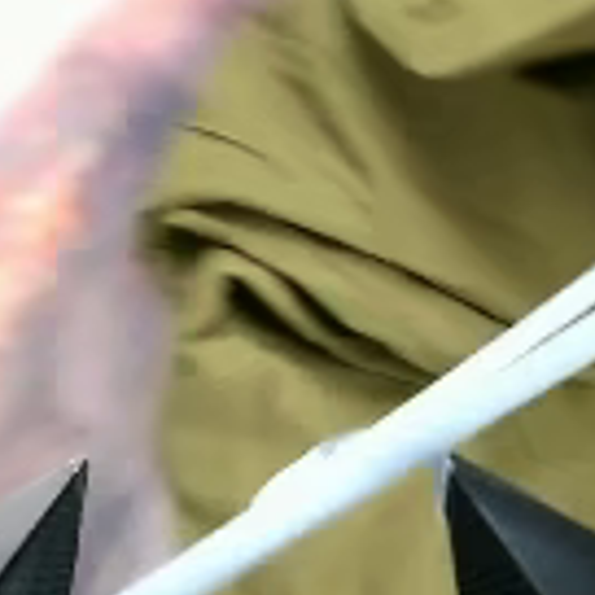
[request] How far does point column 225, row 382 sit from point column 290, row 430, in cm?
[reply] 3 cm
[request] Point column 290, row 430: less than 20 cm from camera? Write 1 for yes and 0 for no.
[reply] 0
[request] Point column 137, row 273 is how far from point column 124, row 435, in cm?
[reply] 7 cm
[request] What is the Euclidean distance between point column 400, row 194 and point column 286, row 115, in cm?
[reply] 5 cm
